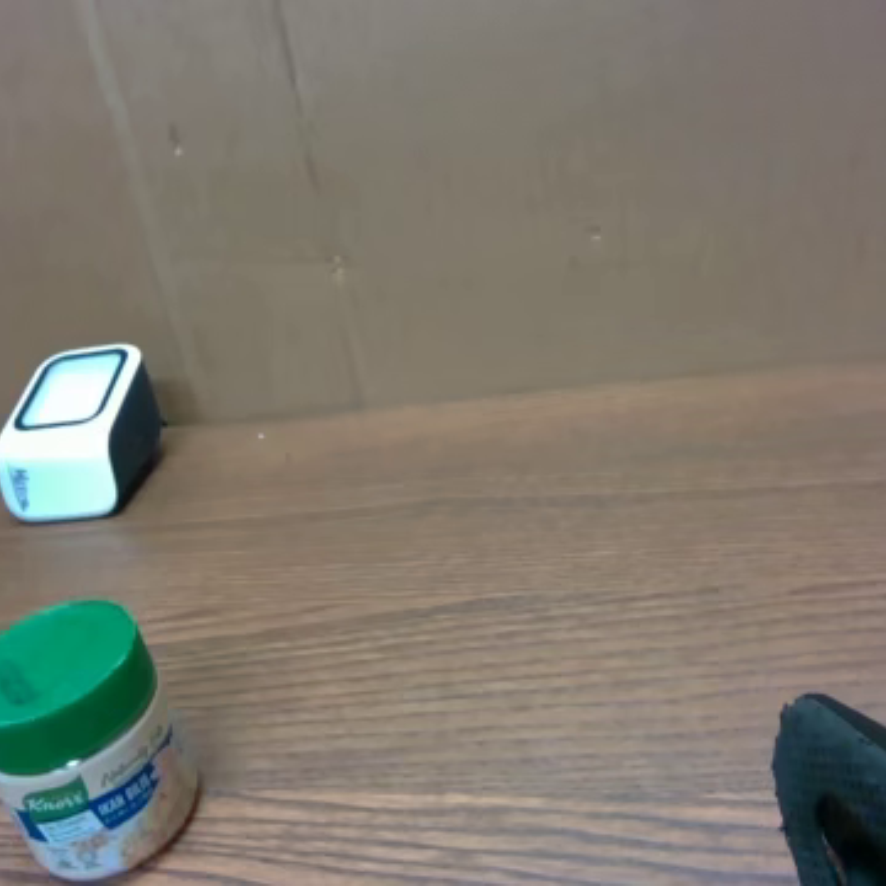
TCP advance needed to reach the green lid = 14.6 centimeters.
offset from gripper axis to the jar = Left by 10.5 centimeters; down by 14.5 centimeters.
jaw tips to the jar forward along the tool axis = 12.9 centimeters.
lateral gap from the gripper to the green lid = Left by 11.8 centimeters.
